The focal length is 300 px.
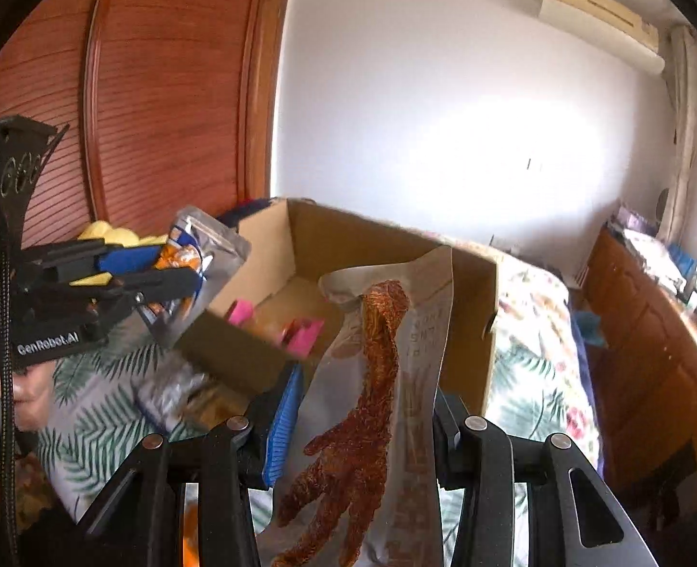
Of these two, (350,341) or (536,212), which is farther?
(536,212)

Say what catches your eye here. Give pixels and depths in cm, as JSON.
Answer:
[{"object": "wardrobe", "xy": [147, 92], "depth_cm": 61.7}, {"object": "tall beige packet", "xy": [382, 318], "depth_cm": 11.8}, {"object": "box", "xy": [363, 241], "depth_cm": 39.5}]

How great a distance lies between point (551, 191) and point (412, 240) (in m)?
1.784

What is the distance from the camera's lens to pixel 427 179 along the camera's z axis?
185.5 centimetres

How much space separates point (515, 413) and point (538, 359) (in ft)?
0.379

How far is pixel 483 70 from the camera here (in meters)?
1.324

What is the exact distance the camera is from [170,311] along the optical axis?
152 millimetres

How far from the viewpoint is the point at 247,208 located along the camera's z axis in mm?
1193

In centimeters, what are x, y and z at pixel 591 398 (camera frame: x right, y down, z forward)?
(72.7, 34.1, 61.1)

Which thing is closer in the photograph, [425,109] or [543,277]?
[543,277]

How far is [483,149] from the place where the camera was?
1.599 meters

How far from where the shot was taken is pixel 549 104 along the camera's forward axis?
1.253 metres

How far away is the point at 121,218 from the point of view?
0.721m

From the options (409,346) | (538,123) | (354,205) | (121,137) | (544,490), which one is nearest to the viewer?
(544,490)

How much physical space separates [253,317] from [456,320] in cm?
27.4

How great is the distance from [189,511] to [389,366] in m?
0.232

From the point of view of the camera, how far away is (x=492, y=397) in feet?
1.006

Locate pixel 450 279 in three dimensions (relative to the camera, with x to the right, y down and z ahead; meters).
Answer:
(0.042, -0.002, 0.117)
